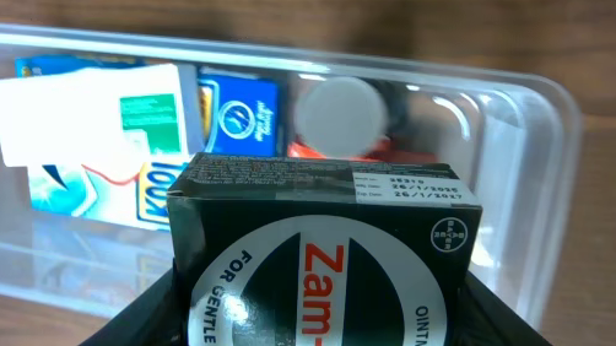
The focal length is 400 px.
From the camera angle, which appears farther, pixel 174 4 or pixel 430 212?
pixel 174 4

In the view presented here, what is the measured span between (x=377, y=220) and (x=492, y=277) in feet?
0.488

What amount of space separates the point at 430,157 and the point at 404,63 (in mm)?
61

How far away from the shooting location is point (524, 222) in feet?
0.537

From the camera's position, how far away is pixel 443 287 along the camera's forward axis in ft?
0.259

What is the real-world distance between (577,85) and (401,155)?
108 mm

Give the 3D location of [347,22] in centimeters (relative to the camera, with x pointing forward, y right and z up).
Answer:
(24.0, 2.5, 9.2)

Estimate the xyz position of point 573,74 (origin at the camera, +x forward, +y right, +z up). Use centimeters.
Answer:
(22.1, 15.4, 5.7)

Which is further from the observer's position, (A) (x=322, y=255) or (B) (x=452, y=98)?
(B) (x=452, y=98)

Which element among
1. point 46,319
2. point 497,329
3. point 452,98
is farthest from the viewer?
point 46,319

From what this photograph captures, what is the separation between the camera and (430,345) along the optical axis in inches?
3.25

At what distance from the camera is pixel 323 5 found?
24.1 cm

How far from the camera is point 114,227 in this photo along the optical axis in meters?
0.274

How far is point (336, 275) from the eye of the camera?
0.257 ft

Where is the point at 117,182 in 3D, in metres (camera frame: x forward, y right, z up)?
(0.263, -0.124, -0.006)

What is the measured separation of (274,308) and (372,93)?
8.2 centimetres

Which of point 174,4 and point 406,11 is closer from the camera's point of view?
point 406,11

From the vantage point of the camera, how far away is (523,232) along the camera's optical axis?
165 mm

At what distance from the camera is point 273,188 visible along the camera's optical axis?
7.8cm

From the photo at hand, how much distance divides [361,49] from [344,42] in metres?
0.012

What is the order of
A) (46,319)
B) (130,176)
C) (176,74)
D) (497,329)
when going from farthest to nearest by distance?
(46,319) > (130,176) > (176,74) > (497,329)

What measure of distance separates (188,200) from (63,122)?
0.202 meters

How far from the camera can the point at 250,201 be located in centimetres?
7.4
